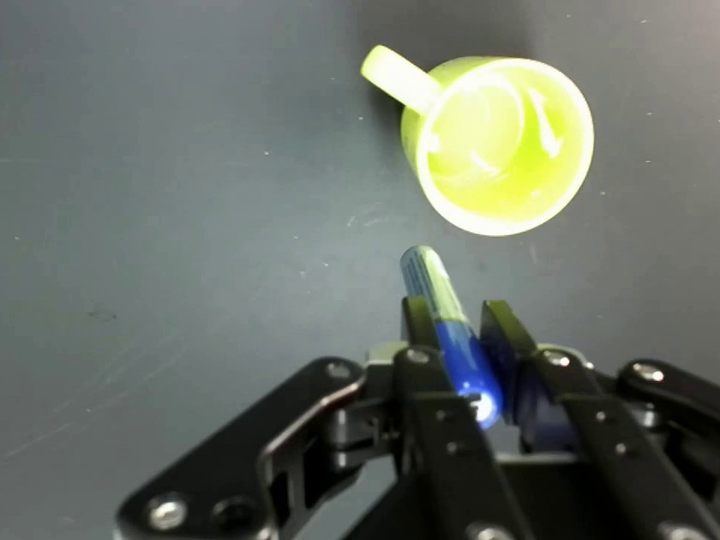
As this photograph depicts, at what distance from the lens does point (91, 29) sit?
32.7cm

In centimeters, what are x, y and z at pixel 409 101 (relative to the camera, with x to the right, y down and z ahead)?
(2.5, -8.4, 27.3)

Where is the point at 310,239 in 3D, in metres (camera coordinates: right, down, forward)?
(-0.034, -0.021, 0.386)

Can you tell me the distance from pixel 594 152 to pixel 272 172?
21.6 centimetres

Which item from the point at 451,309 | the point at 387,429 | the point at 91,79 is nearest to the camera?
the point at 387,429

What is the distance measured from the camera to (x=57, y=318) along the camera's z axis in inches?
15.80

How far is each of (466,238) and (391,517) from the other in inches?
12.61

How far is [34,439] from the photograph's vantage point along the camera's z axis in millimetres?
443

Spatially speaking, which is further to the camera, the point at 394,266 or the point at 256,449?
the point at 394,266

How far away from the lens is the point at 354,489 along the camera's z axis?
485 millimetres

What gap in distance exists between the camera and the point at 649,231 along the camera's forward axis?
39.4 cm

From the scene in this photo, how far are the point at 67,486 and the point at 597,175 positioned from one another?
0.485 metres

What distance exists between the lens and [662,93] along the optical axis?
356mm

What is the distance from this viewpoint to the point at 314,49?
33.7cm

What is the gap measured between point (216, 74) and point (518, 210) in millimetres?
200

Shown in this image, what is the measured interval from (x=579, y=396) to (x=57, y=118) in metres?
0.354

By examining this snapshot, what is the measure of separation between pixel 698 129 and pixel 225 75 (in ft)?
1.018

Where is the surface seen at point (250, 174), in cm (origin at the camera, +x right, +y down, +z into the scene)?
(-7.3, -6.4, 36.6)

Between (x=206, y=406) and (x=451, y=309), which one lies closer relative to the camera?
(x=451, y=309)

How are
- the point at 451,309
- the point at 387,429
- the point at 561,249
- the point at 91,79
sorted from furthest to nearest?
1. the point at 561,249
2. the point at 91,79
3. the point at 451,309
4. the point at 387,429

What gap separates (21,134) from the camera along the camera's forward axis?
1.146 feet

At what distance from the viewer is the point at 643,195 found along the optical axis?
1.258 feet

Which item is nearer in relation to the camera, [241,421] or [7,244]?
[241,421]
